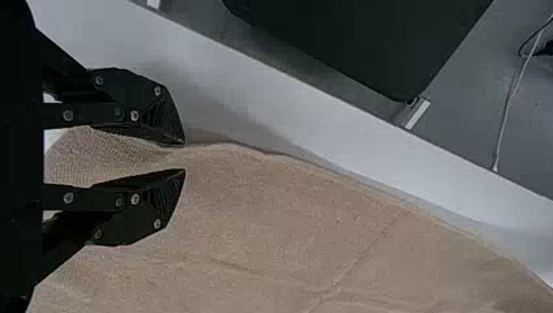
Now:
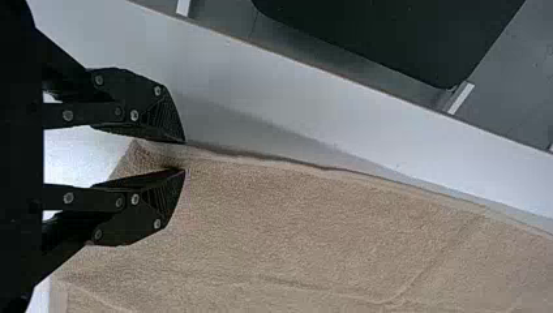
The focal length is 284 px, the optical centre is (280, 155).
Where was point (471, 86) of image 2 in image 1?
[427, 103]
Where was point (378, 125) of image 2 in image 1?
[311, 117]
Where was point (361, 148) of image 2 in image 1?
[296, 137]
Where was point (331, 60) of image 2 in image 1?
[300, 67]
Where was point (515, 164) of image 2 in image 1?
[434, 164]
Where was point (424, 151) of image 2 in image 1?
[353, 146]
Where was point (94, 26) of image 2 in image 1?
out of view
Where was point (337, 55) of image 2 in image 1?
[306, 63]
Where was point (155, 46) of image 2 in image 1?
[96, 21]
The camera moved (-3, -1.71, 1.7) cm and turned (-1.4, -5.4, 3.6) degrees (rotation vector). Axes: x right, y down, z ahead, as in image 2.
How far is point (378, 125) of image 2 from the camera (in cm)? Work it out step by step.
Same point in image 1: (311, 117)
Lens distortion: small
Corrected for the turn = (311, 117) rotated by (1.4, 5.4, -3.6) degrees = (336, 107)
Parallax in x = 336 − 378 = -42 px
Pixels from centre = 336 − 280 = 56 px
Depth = (focal length × move right − pixels from centre × move ahead) ÷ parallax = (284 × (-3) − 56 × 1.7) ÷ (-42) = (-852 − 95.2) ÷ (-42) = -947.2 ÷ (-42) = 22.6 cm
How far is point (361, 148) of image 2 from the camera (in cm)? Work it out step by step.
Same point in image 1: (296, 137)
Lens distortion: small
Corrected for the turn = (296, 137) rotated by (1.4, 5.4, -3.6) degrees = (322, 128)
Parallax in x = 322 − 361 = -39 px
Pixels from centre = 322 − 280 = 42 px
Depth = (focal length × move right − pixels from centre × move ahead) ÷ parallax = (284 × (-3) − 42 × 1.7) ÷ (-39) = (-852 − 71.4) ÷ (-39) = -923.4 ÷ (-39) = 23.7 cm
